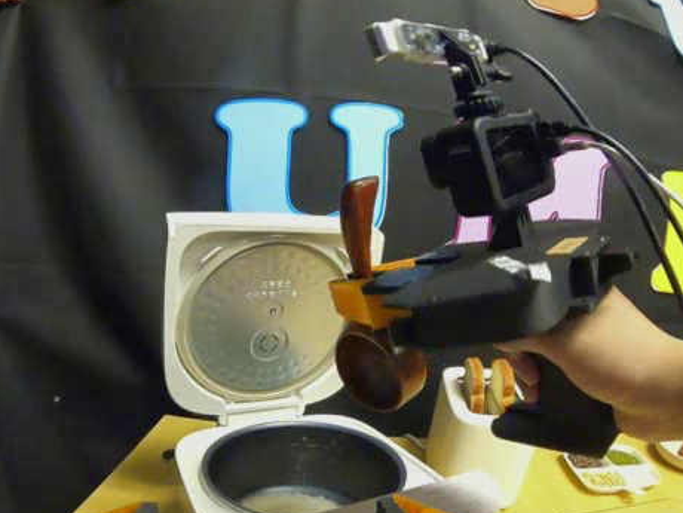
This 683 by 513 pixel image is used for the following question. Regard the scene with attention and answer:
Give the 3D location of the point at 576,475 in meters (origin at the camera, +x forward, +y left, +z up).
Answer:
(0.630, -0.401, -0.382)

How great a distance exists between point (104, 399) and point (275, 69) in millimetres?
777

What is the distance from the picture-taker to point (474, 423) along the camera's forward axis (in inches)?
21.58

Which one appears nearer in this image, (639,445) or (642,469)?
(642,469)

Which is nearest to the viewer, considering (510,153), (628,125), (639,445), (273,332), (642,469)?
(510,153)

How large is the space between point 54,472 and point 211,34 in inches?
41.30

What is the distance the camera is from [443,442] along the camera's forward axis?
0.593 metres

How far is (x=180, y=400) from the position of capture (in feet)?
1.534

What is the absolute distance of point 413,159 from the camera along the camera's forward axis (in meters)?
0.825

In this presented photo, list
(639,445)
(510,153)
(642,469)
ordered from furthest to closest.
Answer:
1. (639,445)
2. (642,469)
3. (510,153)

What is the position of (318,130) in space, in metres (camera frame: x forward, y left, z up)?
(0.809, 0.034, 0.252)

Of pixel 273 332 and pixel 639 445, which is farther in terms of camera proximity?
pixel 639 445

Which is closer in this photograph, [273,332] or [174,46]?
[273,332]

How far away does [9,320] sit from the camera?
0.737 m

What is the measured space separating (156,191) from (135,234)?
95 millimetres

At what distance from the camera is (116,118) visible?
766 millimetres

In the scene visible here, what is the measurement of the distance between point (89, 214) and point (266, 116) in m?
0.374

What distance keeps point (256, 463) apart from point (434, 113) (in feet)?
2.313

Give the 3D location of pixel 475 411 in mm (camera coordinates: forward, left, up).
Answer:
(582, -184, -225)

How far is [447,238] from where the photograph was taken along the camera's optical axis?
2.745ft

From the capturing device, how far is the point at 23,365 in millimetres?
746

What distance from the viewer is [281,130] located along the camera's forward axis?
2.631ft

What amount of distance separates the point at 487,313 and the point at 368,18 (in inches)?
31.37
